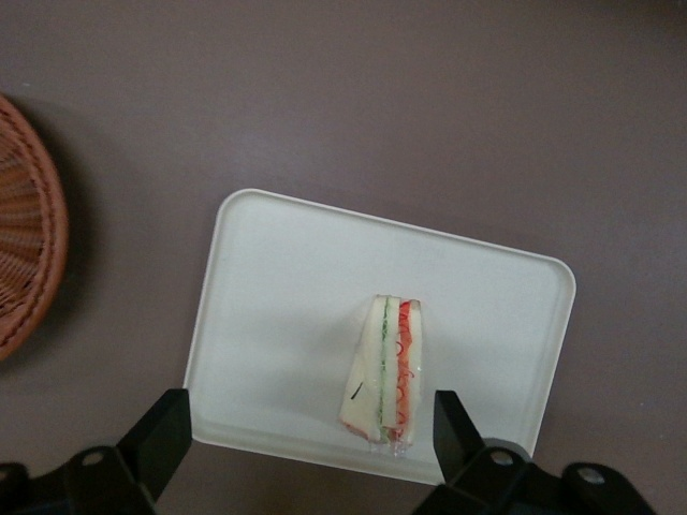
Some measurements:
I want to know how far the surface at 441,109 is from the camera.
I'd say 42.5 cm.
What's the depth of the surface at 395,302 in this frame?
It's about 42.3 cm away.
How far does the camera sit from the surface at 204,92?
Maybe 41.2 cm.
